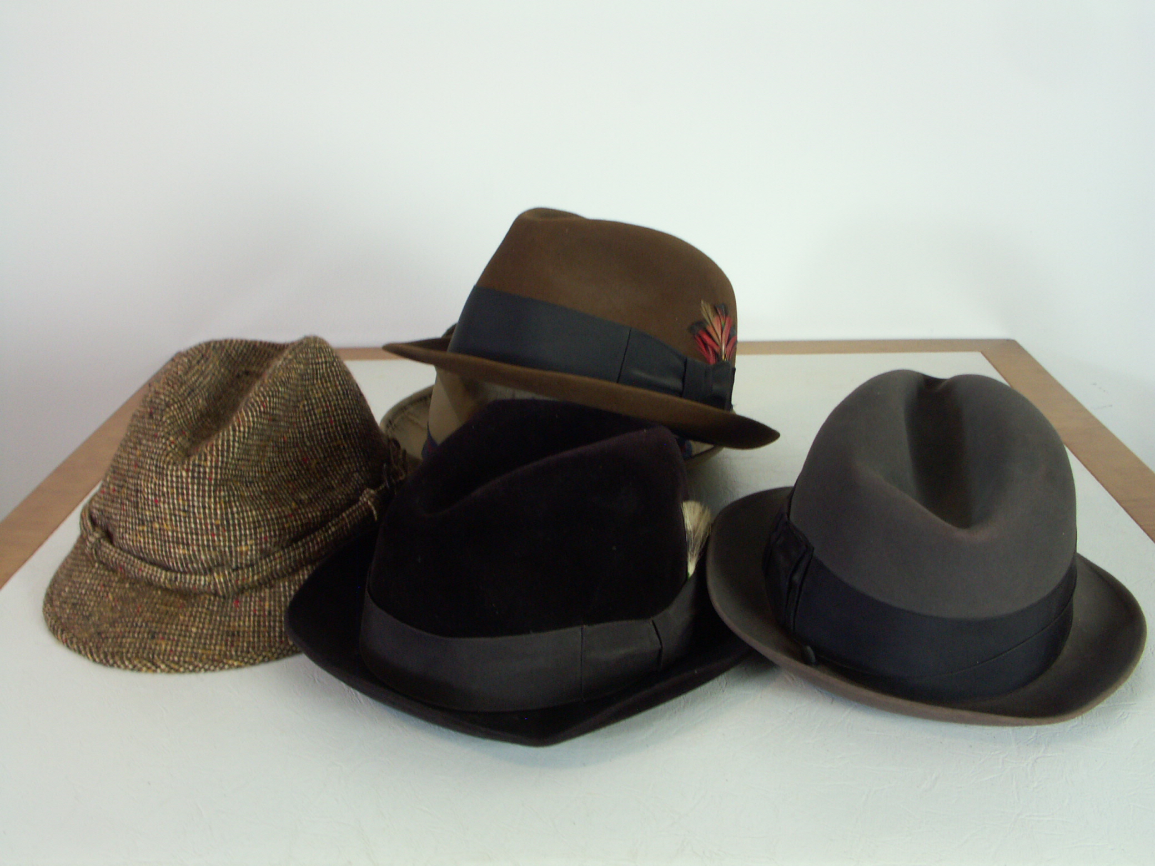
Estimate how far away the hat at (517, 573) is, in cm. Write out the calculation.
Opposite edges: (292, 637), (739, 637)
Physical size ~ 26.0 cm
Size in the image = 739 - 292 = 447 px
Focal length ~ 1170 px
Distance = focal length * physical size / size in the image = 1170 * 26.0 / 447 = 68.1 cm
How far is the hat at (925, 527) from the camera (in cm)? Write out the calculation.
Opposite edges: (710, 594), (1133, 597)
Physical size ~ 25.2 cm
Size in the image = sqrt((1133 - 710)**2 + (597 - 594)**2) = 423 px
Distance = focal length * physical size / size in the image = 1170 * 25.2 / 423 = 69.7 cm
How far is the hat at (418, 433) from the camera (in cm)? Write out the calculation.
Opposite edges: (397, 442), (707, 444)
Physical size ~ 24.8 cm
Size in the image = sqrt((707 - 397)**2 + (444 - 442)**2) = 310 px
Distance = focal length * physical size / size in the image = 1170 * 24.8 / 310 = 93.6 cm
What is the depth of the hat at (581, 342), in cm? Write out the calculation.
Opposite edges: (385, 347), (736, 352)
Physical size ~ 24.6 cm
Size in the image = sqrt((736 - 385)**2 + (352 - 347)**2) = 351 px
Distance = focal length * physical size / size in the image = 1170 * 24.6 / 351 = 82.0 cm
